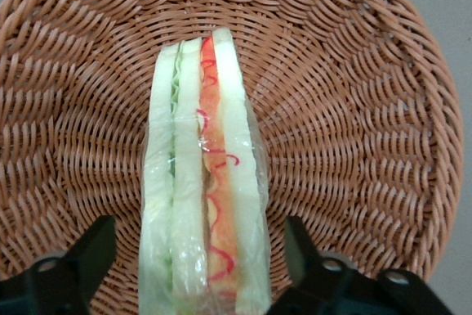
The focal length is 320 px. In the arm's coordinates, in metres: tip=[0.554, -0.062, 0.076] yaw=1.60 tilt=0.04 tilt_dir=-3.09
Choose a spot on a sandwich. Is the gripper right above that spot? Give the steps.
Sandwich: pixel (204, 183)
Going straight down, the gripper lands at: (202, 224)
Error right in the picture ≈ 0.003 m
Error up in the picture ≈ 0.030 m
Picture right, in the arm's axes = (cos(yaw), sin(yaw)) = (cos(1.60), sin(1.60)) = (-0.029, 1.000)
Picture up, in the arm's axes = (-sin(yaw), cos(yaw)) = (-1.000, -0.029)
Move = error right * picture right + error up * picture up = 0.003 * (-0.029, 1.000) + 0.030 * (-1.000, -0.029) = (-0.030, 0.002) m
Target = tip + move = (0.554, -0.062) + (-0.030, 0.002) = (0.524, -0.060) m
Distance to move = sqrt((-0.030)^2 + 0.002^2) = 0.030 m
Lined up (within 0.02 m)? 0.030 >= 0.02, so no
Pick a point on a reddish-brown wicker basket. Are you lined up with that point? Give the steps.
Reddish-brown wicker basket: pixel (354, 86)
Going straight down, the gripper lands at: (202, 224)
Error right in the picture ≈ 0.099 m
Error up in the picture ≈ 0.069 m
Picture right, in the arm's axes = (cos(yaw), sin(yaw)) = (cos(1.60), sin(1.60)) = (-0.029, 1.000)
Picture up, in the arm's axes = (-sin(yaw), cos(yaw)) = (-1.000, -0.029)
Move = error right * picture right + error up * picture up = 0.099 * (-0.029, 1.000) + 0.069 * (-1.000, -0.029) = (-0.072, 0.097) m
Target = tip + move = (0.554, -0.062) + (-0.072, 0.097) = (0.482, 0.035) m
Distance to move = sqrt((-0.072)^2 + 0.097^2) = 0.121 m
Lined up (within 0.02 m)? 0.121 >= 0.02, so no
